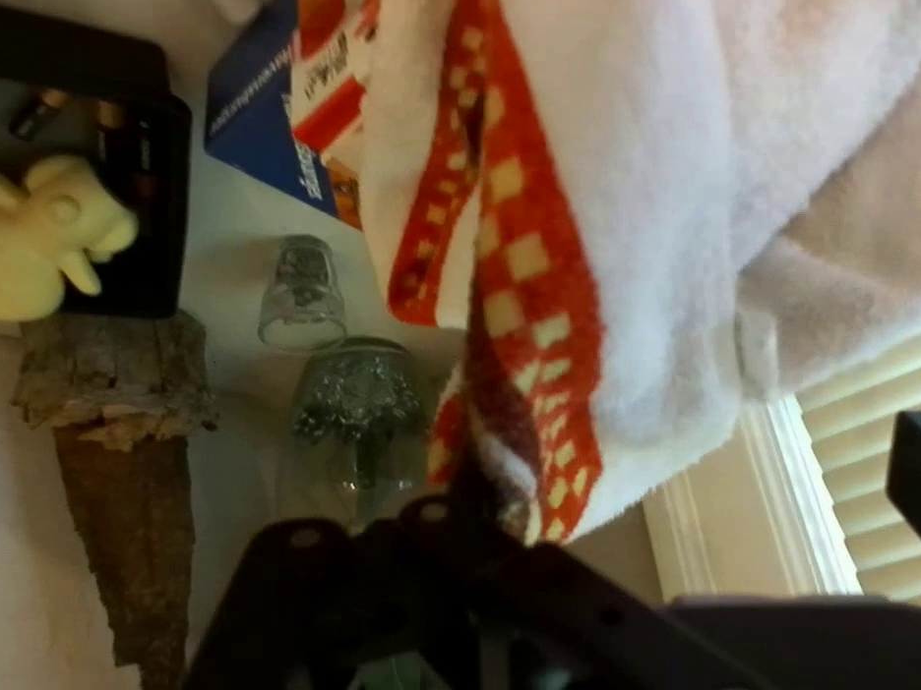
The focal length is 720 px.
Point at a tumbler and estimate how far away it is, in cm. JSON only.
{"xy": [305, 292], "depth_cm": 43.7}
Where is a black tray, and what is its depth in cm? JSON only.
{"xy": [173, 208], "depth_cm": 35.1}
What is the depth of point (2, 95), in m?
0.32
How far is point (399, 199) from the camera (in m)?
0.23
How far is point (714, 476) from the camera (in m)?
0.45
